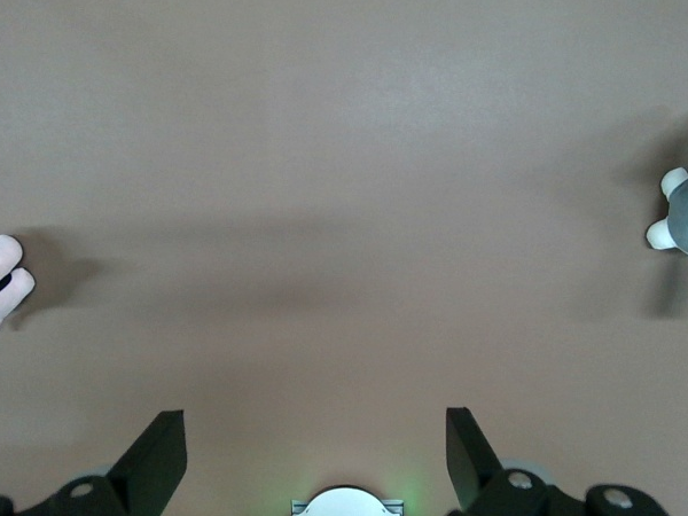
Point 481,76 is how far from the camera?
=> 57.1 cm
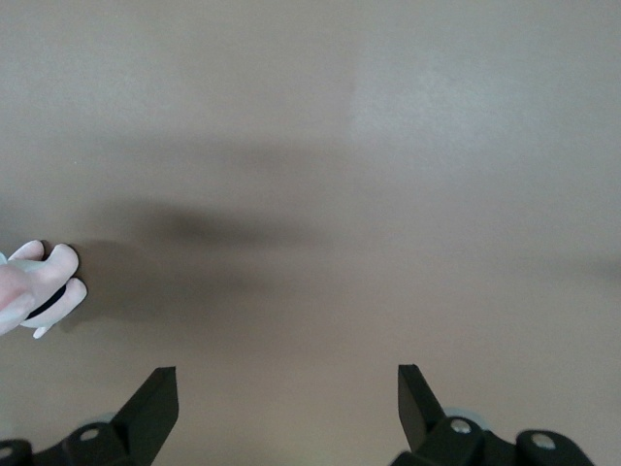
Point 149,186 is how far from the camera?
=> 50.2 cm
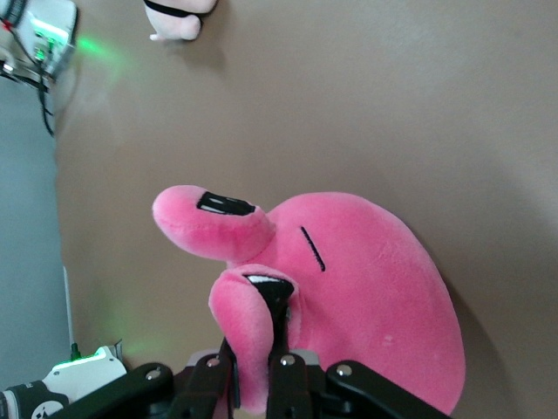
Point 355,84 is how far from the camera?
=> 34.9 cm
